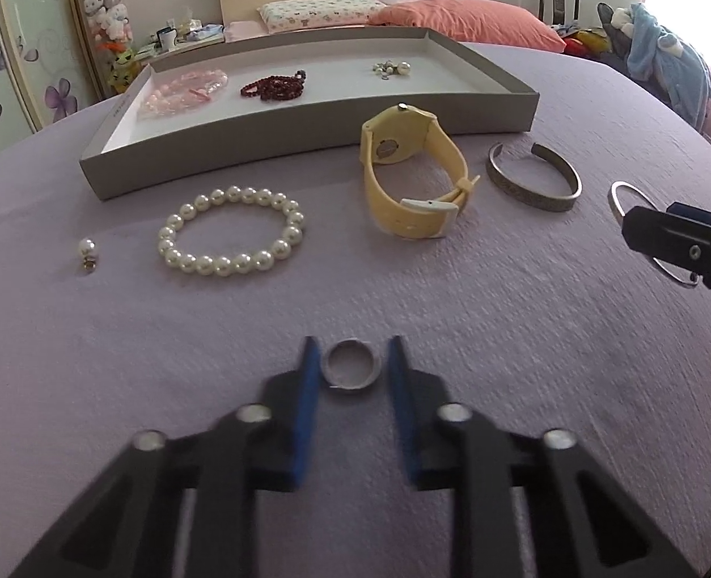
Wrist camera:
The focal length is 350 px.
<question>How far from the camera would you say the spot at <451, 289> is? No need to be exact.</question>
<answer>Relative to the camera, the spot at <451, 289> sits at a depth of 149 millimetres.</answer>
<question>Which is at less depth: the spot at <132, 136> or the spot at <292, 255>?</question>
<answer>The spot at <132, 136> and the spot at <292, 255> differ in depth, and the closer of them is the spot at <292, 255>.</answer>
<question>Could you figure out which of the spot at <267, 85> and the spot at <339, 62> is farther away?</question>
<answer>Between the spot at <267, 85> and the spot at <339, 62>, the more distant from the lens is the spot at <339, 62>.</answer>
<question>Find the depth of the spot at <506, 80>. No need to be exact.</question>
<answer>Measured from the camera, the spot at <506, 80> is 235 millimetres away.</answer>
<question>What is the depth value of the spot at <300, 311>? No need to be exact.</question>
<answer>The depth at the spot at <300, 311> is 142 millimetres.</answer>
